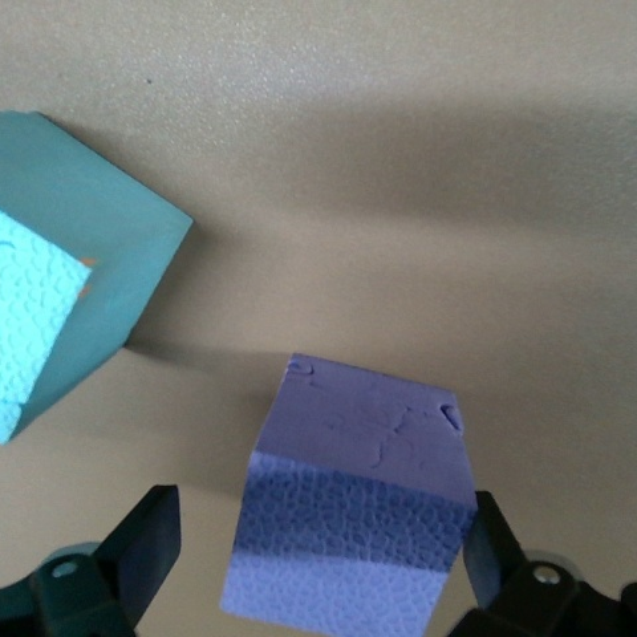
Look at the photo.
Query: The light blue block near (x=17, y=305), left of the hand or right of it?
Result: Left
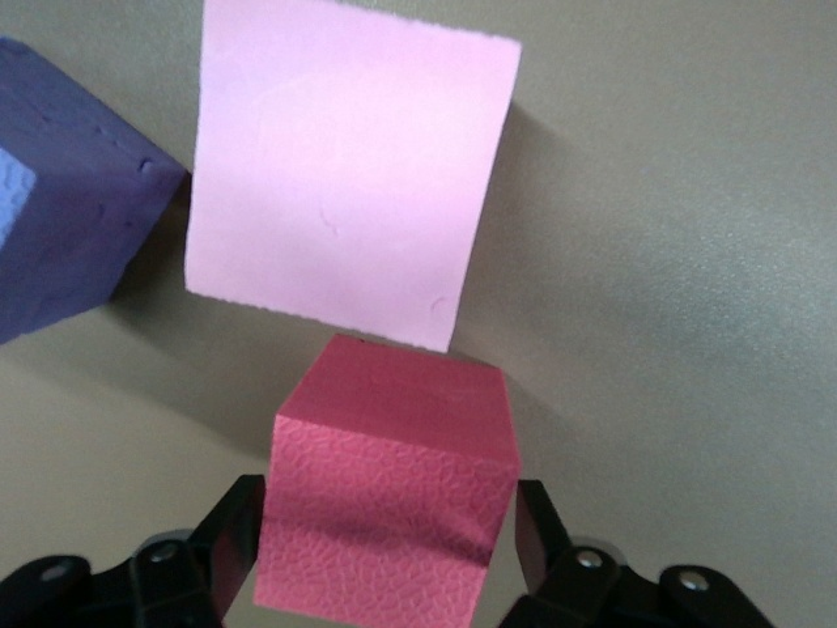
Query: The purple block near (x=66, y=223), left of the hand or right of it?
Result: Left
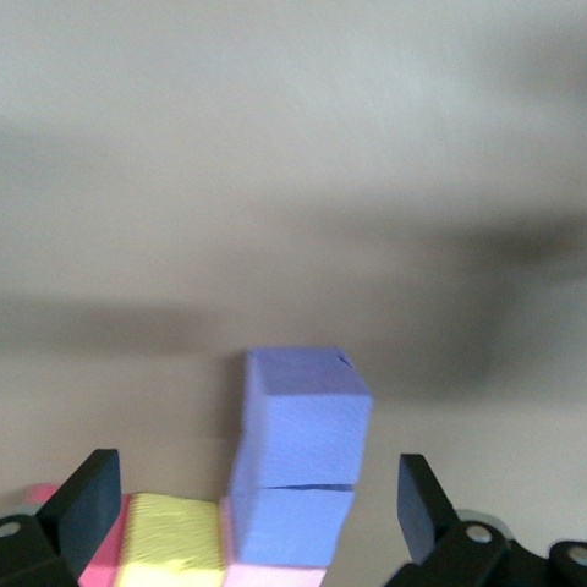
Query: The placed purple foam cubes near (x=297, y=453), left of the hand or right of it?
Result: Right
